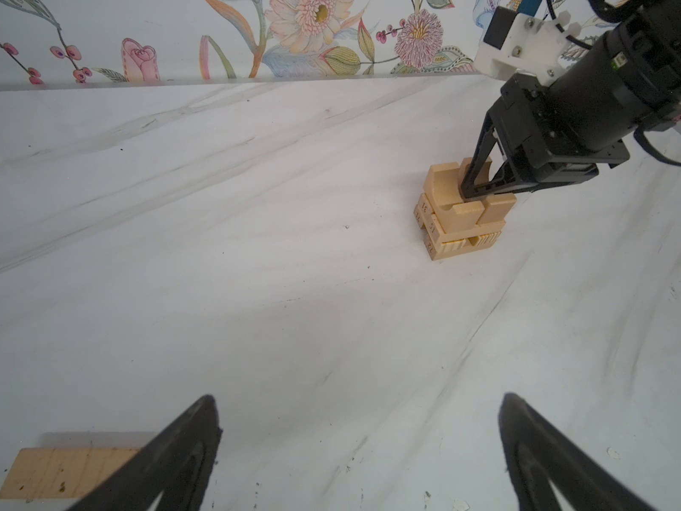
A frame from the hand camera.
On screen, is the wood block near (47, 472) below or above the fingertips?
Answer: In the photo, the wood block near (47, 472) is below the fingertips.
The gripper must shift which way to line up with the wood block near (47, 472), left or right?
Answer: In the photo, the wood block near (47, 472) is found to the left of the gripper.
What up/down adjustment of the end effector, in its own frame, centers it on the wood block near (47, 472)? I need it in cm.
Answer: For the arm to point straight at the wood block near (47, 472), its up/down shift in the gripper's own frame is 11.4 cm down.
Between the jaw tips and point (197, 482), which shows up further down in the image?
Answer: In the image, point (197, 482) appears further down.
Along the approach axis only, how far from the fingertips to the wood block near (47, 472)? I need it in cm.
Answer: Measured along the approach axis, the fingertips are short of the wood block near (47, 472) by 4.4 cm.
